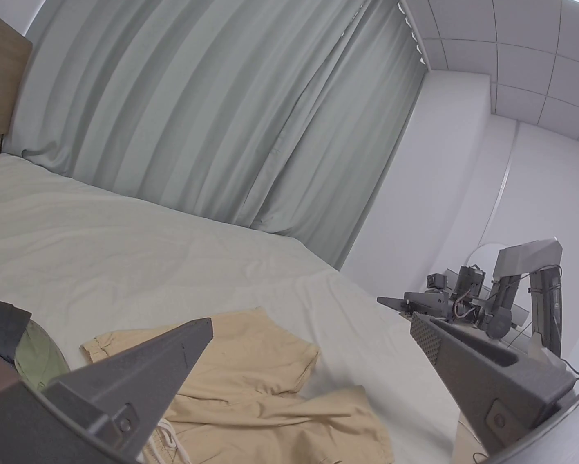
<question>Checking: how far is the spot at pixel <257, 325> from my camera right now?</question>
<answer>54.6cm</answer>
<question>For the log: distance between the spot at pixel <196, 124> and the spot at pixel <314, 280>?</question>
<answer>102.2cm</answer>
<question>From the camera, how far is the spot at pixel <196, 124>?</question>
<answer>97.6cm</answer>
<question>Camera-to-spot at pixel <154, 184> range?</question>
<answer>100.7cm</answer>
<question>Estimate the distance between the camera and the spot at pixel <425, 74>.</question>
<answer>191.0cm</answer>
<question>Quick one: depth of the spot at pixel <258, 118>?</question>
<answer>117.0cm</answer>
